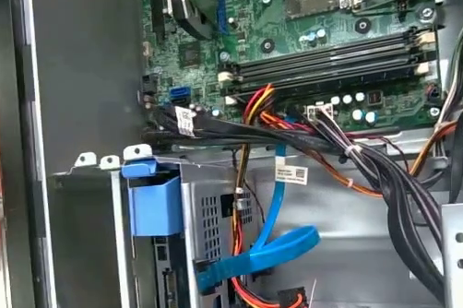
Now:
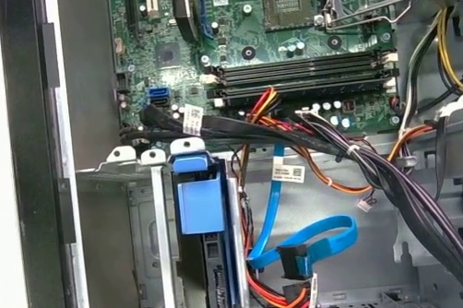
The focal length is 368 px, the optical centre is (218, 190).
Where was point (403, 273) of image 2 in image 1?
hidden
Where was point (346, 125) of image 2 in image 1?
[371, 120]
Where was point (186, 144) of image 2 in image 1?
[137, 150]
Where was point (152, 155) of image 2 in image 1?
[109, 160]
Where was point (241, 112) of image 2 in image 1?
hidden
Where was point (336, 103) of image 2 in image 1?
[358, 95]
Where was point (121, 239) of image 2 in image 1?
hidden
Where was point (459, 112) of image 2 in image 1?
out of view
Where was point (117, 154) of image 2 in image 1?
[83, 159]
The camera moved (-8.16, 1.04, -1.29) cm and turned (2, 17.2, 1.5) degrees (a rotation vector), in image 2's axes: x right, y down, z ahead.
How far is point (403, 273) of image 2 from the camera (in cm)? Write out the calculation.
Same point in image 1: hidden, so can't triangulate
Depth ≈ 32.8 cm
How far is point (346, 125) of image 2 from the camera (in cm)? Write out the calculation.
Same point in image 1: (371, 120)
Lens distortion: small
Without the rotation = (371, 120) rotated by (-2, -17.2, -1.5) degrees = (251, 136)
Shift in x = 251 − 346 = -95 px
Pixels from centre = 251 − 218 = 33 px
Depth = (focal length × move right − pixels from centre × move ahead) / shift = (368 × (-8.16) − 33 × (-1.29)) / (-95) = (-3002.88 − (-42.57)) / (-95) = -2960.31 / (-95) = 31.2 cm
